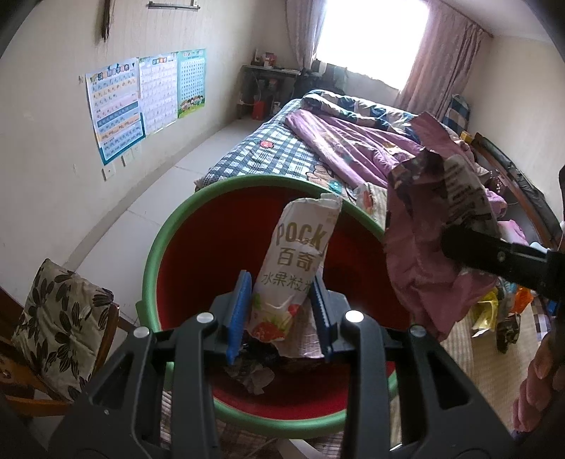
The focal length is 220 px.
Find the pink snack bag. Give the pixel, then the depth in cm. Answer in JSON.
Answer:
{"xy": [427, 247], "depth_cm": 10.3}

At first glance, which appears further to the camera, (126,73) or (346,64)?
(346,64)

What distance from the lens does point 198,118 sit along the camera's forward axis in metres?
1.76

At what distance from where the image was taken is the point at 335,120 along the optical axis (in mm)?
1433

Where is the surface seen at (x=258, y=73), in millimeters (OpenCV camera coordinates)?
(-275, -1859, 2266)

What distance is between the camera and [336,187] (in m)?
0.96

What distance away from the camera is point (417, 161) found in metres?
0.10

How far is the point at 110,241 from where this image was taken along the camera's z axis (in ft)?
3.44

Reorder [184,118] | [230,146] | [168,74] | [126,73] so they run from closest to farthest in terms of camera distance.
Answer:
[126,73]
[168,74]
[184,118]
[230,146]

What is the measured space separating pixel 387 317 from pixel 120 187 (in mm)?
1535

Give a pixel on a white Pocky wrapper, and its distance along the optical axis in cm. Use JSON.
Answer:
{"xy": [297, 258], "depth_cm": 10.7}

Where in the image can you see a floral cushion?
(57, 321)

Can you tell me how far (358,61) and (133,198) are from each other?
2824mm

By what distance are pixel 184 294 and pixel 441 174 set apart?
9.18 inches

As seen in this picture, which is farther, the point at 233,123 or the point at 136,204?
the point at 233,123

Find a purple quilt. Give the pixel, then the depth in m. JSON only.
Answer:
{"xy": [353, 141], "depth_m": 1.239}

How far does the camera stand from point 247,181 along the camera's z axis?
21.7 cm

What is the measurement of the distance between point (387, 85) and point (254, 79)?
1704mm

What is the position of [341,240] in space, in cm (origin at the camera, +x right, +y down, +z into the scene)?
(7.2, 2.2, 25.0)

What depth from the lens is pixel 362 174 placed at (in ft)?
3.33

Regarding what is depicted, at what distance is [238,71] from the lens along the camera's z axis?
2.03 m
